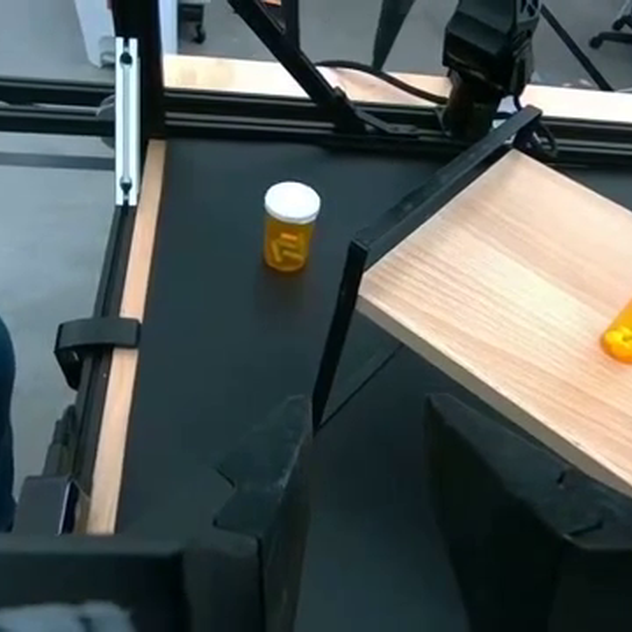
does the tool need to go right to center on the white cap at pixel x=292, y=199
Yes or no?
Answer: No.
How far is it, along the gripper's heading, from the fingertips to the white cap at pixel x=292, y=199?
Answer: 37.4 cm.
